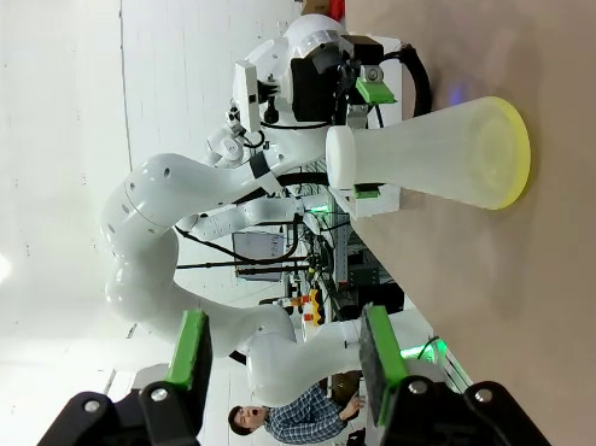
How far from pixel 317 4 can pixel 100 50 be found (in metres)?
2.160

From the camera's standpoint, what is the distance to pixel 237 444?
2743mm

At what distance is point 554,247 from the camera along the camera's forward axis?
0.317m

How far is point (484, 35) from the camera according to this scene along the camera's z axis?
385 mm

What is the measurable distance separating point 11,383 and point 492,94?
13.357 feet

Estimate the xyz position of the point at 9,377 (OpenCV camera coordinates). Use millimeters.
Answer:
(-2536, 1405, 3105)

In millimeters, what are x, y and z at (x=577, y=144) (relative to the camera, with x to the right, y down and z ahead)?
(211, -57, 279)

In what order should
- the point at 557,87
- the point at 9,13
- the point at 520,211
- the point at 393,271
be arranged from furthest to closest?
1. the point at 9,13
2. the point at 393,271
3. the point at 520,211
4. the point at 557,87

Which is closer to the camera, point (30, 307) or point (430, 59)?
point (430, 59)

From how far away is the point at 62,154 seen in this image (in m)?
3.855

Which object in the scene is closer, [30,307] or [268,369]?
[268,369]

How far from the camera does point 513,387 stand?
373 millimetres

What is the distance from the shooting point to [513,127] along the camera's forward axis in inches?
13.74

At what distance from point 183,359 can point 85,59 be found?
4.363 metres

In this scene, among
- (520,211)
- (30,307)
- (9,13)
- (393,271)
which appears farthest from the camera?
(30,307)

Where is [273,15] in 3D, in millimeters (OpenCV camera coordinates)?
(-222, -2037, 3946)

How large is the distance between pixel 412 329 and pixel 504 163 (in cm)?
57.6

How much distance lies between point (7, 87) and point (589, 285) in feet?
15.269

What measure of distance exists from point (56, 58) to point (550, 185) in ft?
14.416

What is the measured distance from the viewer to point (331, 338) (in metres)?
0.852

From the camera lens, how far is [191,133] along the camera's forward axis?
413.4cm

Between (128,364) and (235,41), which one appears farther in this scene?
(235,41)

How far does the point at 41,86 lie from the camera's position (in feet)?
11.789
